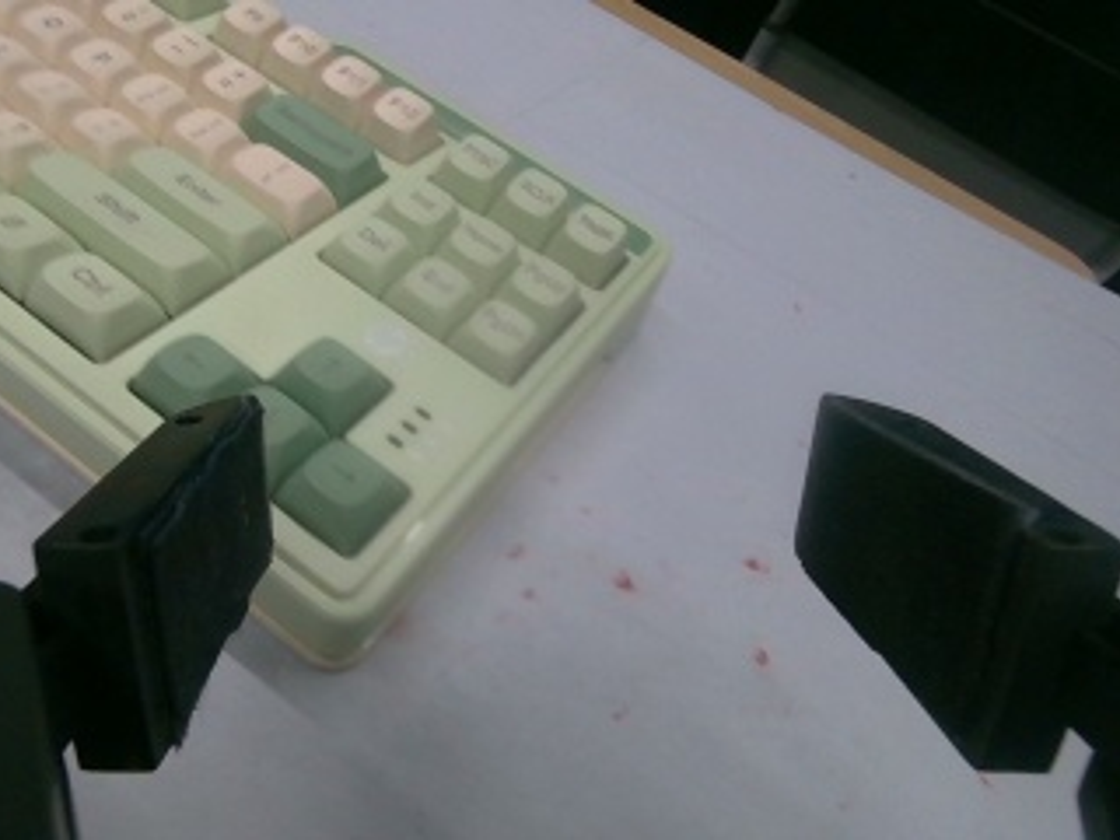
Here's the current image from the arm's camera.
Operator: Is it false that the keyboard at (x=169, y=211) sits right of the photo's centre?
[A] yes
[B] no
Robot: [A]
Operator: Which side, right or left, should the arm veer to deliberately nudge the ctrl key at (x=85, y=302)?
[A] left
[B] right
Robot: [A]
Operator: Which way should I slide the crop box to centre the keyboard at (x=169, y=211), left or right?
[A] left
[B] right
Robot: [A]
